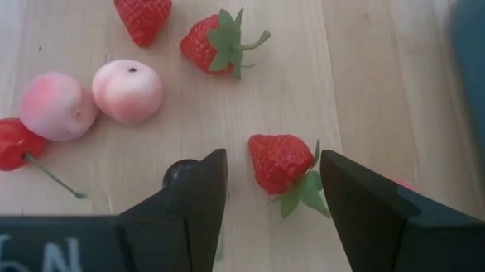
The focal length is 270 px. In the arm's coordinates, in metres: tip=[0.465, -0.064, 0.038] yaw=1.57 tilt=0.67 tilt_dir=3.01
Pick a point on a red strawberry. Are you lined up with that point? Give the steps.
Red strawberry: at (281, 162)
Where the gripper would land if lowered vertically: (260, 172)
Gap right in the image ≈ 0.010 m
Gap up in the image ≈ 0.004 m
Image right, in the arm's axes = (cos(yaw), sin(yaw)) = (cos(1.57), sin(1.57)) = (0.001, 1.000)
Image up, in the arm's axes = (-sin(yaw), cos(yaw)) = (-1.000, 0.001)
Move = gap right * image right + gap up * image up = 0.010 * (0.001, 1.000) + 0.004 * (-1.000, 0.001) = (-0.004, 0.010) m
Goal = tip + move = (0.465, -0.064) + (-0.004, 0.010) = (0.461, -0.054) m
Length of the move = sqrt((-0.004)^2 + 0.010^2) = 0.011 m
Lined up (within 0.02 m)? 0.011 < 0.02, so yes
